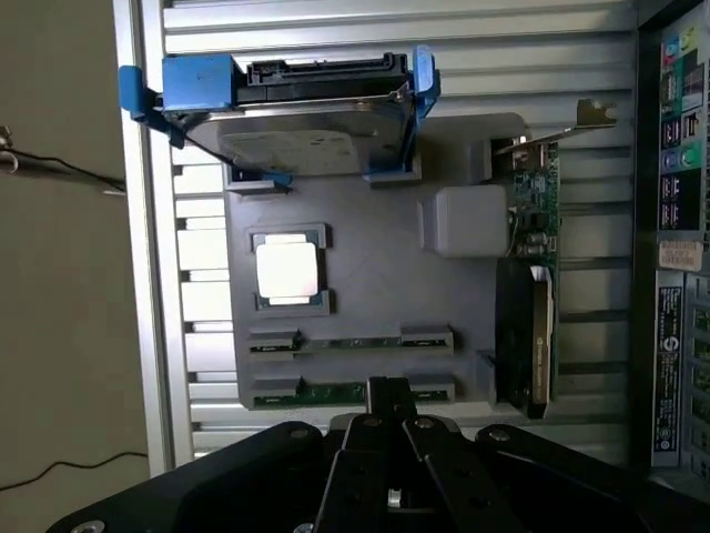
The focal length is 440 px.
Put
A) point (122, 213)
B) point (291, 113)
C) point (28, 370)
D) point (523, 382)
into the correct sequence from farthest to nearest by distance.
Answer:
1. point (28, 370)
2. point (122, 213)
3. point (523, 382)
4. point (291, 113)

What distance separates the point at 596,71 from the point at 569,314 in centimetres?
17.6

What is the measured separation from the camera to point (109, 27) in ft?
3.819

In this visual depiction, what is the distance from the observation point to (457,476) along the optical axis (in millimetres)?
84

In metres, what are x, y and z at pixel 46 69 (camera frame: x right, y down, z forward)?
(-0.850, -0.558, 1.191)

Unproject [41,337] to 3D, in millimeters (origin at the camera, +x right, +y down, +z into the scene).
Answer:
(-916, 192, 1266)

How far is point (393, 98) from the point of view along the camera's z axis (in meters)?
0.163

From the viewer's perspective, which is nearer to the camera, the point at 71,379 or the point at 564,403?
the point at 564,403

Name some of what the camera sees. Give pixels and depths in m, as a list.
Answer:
- processor chip (288,271): 0.308 m

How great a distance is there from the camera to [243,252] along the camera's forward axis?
32.3cm

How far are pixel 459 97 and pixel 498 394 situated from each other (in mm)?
210

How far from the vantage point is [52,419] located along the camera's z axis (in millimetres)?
1293

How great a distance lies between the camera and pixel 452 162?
1.014ft

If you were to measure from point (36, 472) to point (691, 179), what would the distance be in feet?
5.641

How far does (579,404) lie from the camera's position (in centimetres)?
33.1

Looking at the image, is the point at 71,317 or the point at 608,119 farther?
the point at 71,317

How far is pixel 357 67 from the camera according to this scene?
162 millimetres

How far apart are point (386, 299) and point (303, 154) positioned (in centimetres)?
12.7
